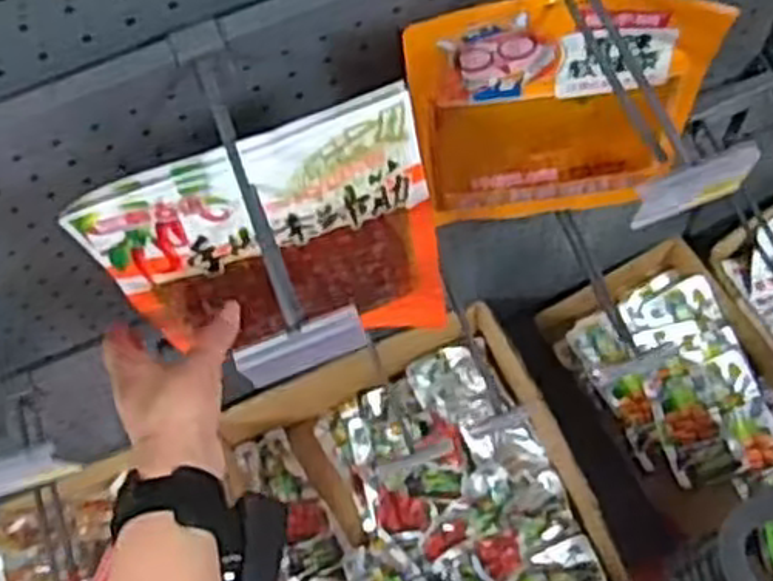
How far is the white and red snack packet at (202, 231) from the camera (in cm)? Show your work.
Opposite edges: (59, 224), (410, 102)
Actual size ≈ 23.9 cm
Apparent size = √((410 − 59)² + (224 − 102)²) = 372 px
Focal length ≈ 1010 px
Depth = focal length × actual size / apparent size = 1010 × 23.9 / 372 = 64.9 cm
